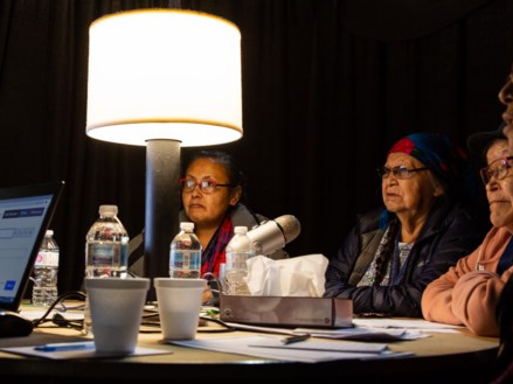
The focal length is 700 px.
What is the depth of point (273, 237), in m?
2.082
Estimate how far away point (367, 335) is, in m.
1.307
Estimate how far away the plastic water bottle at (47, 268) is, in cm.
274.2
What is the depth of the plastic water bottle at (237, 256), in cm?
196.4
